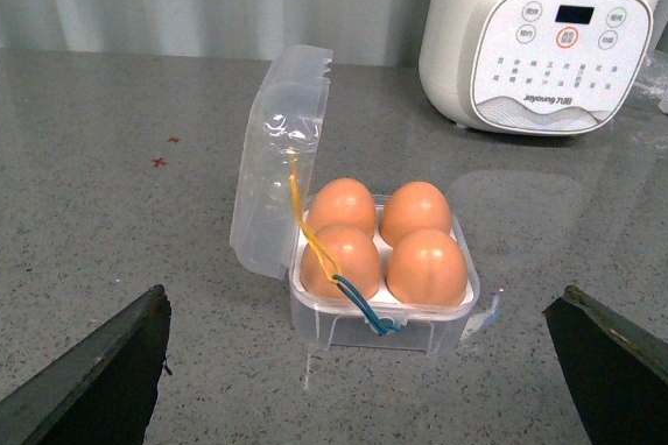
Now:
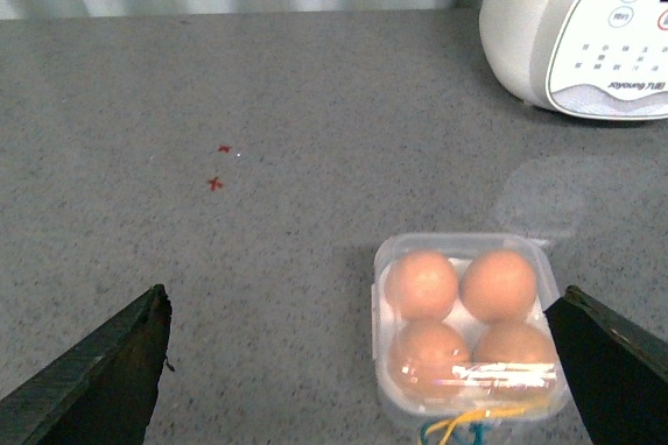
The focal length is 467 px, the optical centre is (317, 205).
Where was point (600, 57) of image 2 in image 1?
[514, 71]
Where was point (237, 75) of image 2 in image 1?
[196, 94]
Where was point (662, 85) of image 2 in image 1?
[570, 100]
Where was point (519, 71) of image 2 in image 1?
[449, 91]
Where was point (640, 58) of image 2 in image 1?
[547, 73]
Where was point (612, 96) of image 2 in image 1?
[528, 109]
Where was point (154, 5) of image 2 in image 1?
[130, 44]
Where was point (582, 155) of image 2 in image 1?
[507, 162]
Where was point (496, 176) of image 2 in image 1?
[427, 171]
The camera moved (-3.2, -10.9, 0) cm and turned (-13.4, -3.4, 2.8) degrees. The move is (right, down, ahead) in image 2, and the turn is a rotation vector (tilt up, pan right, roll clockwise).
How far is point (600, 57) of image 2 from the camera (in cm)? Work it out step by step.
Same point in image 1: (514, 71)
Lens distortion: small
With the camera's turn undone = (514, 71) rotated by (13.4, 3.4, -2.8) degrees = (561, -77)
Disparity in y = -77 - 57 = -134 px
Pixels from centre = -77 - 205 = -282 px
Depth = (focal length * move down - pixels from centre * move ahead) / disparity = (467 * (-10.9) - (-282) * 0) / (-134) = (-5090.3 - 0) / (-134) = -5090.3 / (-134) = 38.0 cm
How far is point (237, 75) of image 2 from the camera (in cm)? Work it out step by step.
Same point in image 1: (196, 94)
Lens distortion: small
With the camera's turn undone = (196, 94) rotated by (13.4, 3.4, -2.8) degrees = (208, -22)
Disparity in y = -22 - 75 = -97 px
Pixels from centre = -22 - 205 = -227 px
Depth = (focal length * move down - pixels from centre * move ahead) / disparity = (467 * (-10.9) - (-227) * 0) / (-97) = (-5090.3 - 0) / (-97) = -5090.3 / (-97) = 52.5 cm
